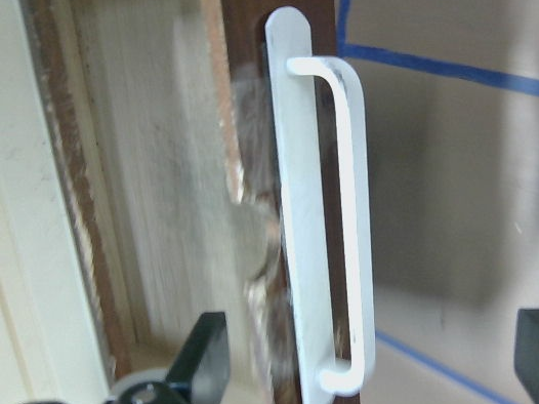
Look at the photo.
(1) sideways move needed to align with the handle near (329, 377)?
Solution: 1.6 centimeters left
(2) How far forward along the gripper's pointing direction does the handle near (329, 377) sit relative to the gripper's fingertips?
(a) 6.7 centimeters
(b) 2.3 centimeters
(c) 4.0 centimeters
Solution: a
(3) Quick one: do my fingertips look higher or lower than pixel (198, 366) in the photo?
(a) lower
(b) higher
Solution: b
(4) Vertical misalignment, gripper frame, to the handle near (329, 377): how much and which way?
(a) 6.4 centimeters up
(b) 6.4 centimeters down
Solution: b
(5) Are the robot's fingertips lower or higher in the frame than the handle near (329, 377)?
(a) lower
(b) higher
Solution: b
